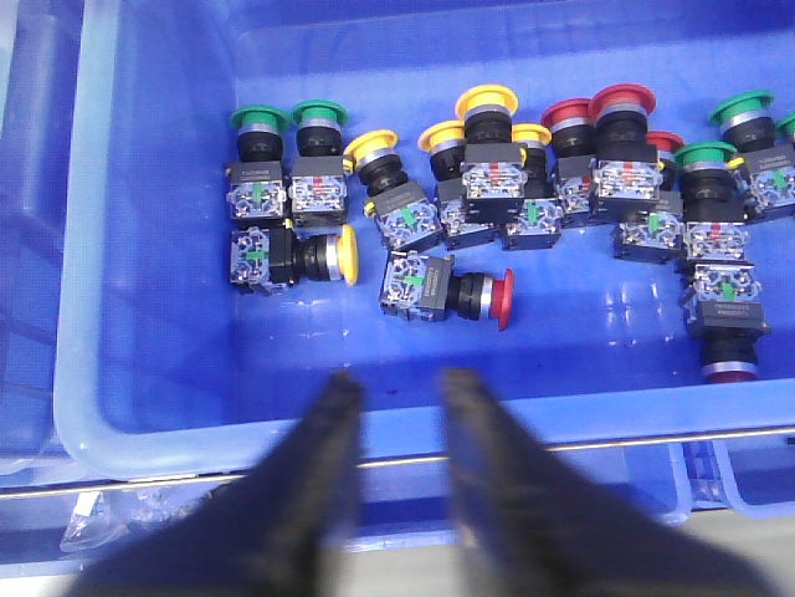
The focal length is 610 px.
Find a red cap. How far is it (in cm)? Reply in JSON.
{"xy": [503, 286], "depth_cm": 35.5}
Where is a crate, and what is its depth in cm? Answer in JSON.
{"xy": [183, 376], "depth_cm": 29.1}
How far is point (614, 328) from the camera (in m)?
0.38
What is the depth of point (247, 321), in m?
0.38
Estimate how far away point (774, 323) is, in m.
0.37
